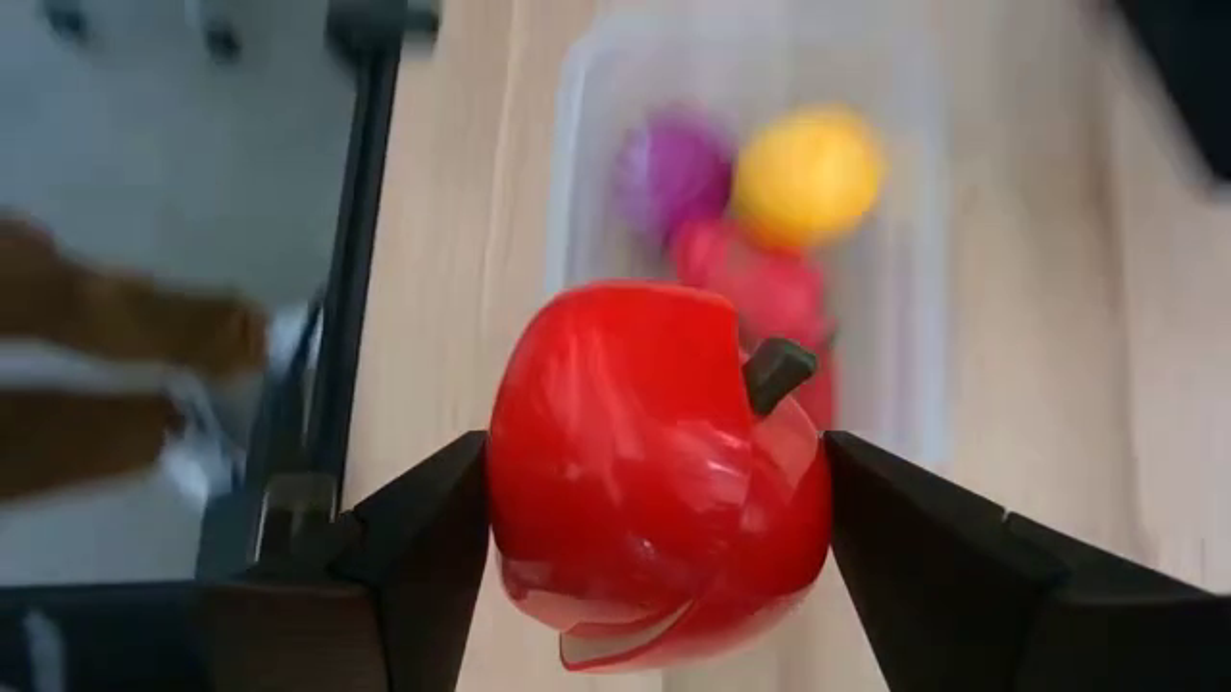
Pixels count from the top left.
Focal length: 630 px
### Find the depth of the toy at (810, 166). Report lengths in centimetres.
20.7

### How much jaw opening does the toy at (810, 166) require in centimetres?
5.1

